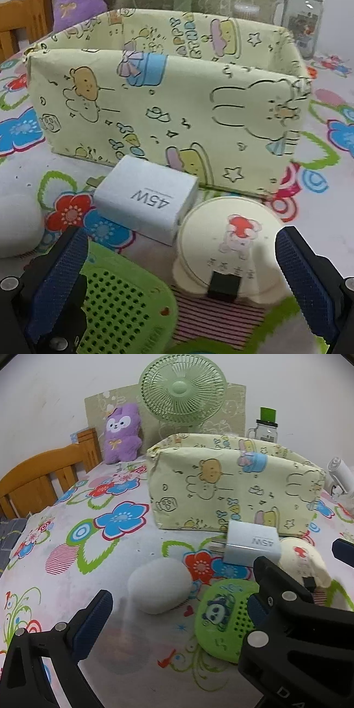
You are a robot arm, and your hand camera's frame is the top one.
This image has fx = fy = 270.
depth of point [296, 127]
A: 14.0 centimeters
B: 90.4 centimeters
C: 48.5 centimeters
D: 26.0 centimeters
A

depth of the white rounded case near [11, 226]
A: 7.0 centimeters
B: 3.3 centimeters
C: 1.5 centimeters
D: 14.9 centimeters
D

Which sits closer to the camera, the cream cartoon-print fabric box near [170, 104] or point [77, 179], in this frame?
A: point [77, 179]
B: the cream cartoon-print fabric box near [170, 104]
B

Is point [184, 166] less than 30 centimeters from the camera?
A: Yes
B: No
A

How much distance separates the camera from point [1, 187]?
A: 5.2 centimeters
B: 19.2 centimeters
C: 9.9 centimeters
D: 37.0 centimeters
B

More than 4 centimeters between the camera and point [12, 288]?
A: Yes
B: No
A

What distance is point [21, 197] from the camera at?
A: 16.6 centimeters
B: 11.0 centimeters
A

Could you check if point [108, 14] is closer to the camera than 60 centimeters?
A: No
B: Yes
B

